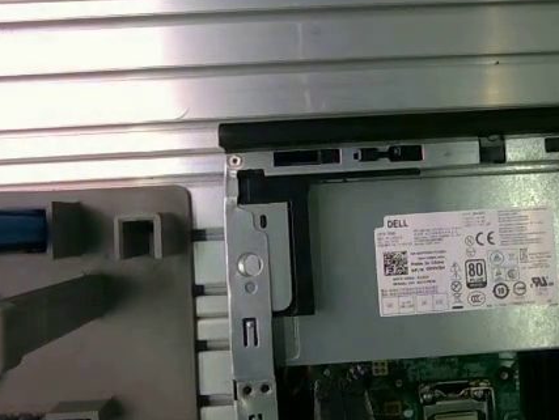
Question: How far is the spot at (549,242) from me, looking through this camera? Answer in a sentence.
Answer: From the lens, the spot at (549,242) is about 21.3 centimetres away.

Question: Which one is closer up, the spot at (433,109) or the spot at (365,160)? Answer in a sentence.
Answer: Measured from the camera, the closer of the spot at (433,109) and the spot at (365,160) is the spot at (365,160).

Question: If I'm looking through this camera, how far away is the spot at (466,292)? Answer in a sentence.
Answer: From the lens, the spot at (466,292) is about 21.5 centimetres away.

